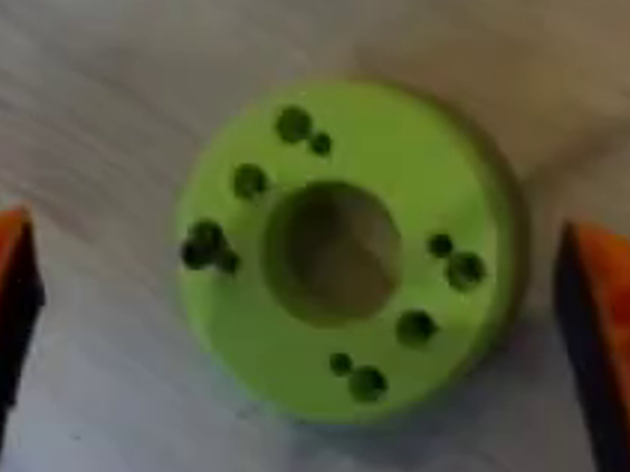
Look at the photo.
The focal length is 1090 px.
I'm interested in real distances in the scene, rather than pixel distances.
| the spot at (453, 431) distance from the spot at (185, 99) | 11.8 cm |
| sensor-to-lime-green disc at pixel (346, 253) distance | 29.0 cm |
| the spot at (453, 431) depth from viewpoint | 28.8 cm |
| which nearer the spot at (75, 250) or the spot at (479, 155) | the spot at (479, 155) |
